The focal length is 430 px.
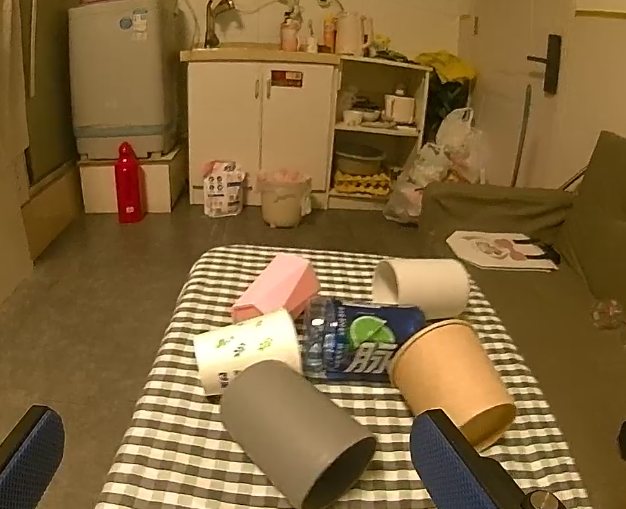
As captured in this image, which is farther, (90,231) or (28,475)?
(90,231)

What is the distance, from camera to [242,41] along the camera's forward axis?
216.2cm

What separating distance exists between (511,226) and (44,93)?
191.2cm

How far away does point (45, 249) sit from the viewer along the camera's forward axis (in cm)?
158.2

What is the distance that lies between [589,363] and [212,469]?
2.803ft

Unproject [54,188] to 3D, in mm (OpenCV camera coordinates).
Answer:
(-1150, -326, 1653)

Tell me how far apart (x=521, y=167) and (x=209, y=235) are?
4.786 ft

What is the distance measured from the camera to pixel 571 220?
122.4 centimetres

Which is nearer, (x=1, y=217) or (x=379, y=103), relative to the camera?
(x=1, y=217)

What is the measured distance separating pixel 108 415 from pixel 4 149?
96.7 cm

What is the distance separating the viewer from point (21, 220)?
52.32 inches

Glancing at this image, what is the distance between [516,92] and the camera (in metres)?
1.740

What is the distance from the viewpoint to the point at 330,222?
6.898ft

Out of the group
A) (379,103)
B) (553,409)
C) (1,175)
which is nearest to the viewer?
(553,409)

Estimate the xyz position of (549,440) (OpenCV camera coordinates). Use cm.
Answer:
(23.2, 16.4, 32.9)

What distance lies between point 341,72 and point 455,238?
1.298 m

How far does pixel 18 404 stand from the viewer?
2.783 feet

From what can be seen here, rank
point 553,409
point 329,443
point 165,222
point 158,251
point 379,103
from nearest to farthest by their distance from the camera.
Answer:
point 329,443 < point 553,409 < point 158,251 < point 165,222 < point 379,103

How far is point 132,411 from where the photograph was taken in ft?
3.029

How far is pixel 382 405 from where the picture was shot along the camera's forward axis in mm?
361

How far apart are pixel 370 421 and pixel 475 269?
856 millimetres

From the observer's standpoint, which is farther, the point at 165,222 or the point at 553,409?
the point at 165,222

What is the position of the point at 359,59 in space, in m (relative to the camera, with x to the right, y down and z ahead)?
(0.263, -0.976, 1.972)
